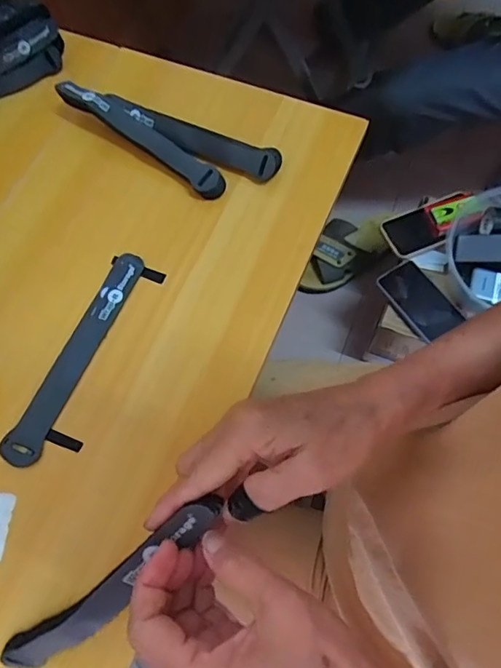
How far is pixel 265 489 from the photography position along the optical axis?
0.803 feet

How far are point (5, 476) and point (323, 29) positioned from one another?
1.164 meters

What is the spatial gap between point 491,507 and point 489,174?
1.011 metres

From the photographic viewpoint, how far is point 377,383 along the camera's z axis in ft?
0.902

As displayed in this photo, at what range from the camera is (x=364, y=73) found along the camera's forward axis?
1.212 meters

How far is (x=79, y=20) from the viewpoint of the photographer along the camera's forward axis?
1071 millimetres

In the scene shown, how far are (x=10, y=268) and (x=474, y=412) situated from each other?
48.2 cm

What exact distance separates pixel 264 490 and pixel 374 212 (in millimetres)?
919

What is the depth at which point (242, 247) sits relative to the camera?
478 mm

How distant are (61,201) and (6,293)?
11.8cm

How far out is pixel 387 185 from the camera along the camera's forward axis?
1.090m

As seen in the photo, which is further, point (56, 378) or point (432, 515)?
point (56, 378)

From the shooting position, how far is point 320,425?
251 millimetres

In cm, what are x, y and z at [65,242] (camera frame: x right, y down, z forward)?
(-20.2, -10.0, 53.7)

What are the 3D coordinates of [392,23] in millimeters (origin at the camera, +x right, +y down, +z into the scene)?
(316, -692, 1094)

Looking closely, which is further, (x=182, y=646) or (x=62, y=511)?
(x=62, y=511)

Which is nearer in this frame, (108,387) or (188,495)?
(188,495)

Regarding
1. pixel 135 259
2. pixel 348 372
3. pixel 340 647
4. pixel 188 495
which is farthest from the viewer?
pixel 348 372

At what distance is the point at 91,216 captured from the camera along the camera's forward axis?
1.755ft

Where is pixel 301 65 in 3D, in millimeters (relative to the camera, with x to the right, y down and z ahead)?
(100, -530, 970)

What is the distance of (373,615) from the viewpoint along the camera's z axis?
0.355 m

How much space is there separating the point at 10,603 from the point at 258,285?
320 mm

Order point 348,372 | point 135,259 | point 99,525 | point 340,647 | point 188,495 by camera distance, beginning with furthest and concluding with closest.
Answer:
point 348,372 > point 135,259 > point 99,525 > point 188,495 > point 340,647
